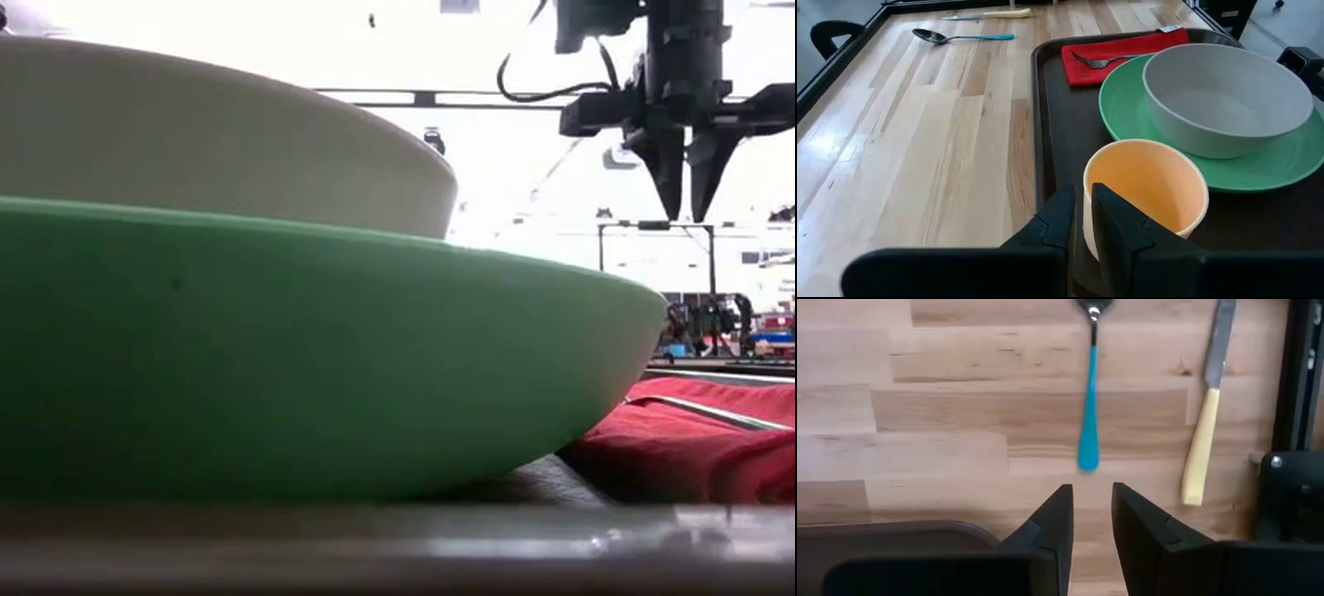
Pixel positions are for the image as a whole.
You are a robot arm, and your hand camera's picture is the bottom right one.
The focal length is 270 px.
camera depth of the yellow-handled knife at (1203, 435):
25.0 centimetres
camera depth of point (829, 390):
23.7 centimetres
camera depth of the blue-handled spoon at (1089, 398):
24.6 centimetres
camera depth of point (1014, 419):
24.9 centimetres
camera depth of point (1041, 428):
25.2 centimetres
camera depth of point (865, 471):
25.3 centimetres
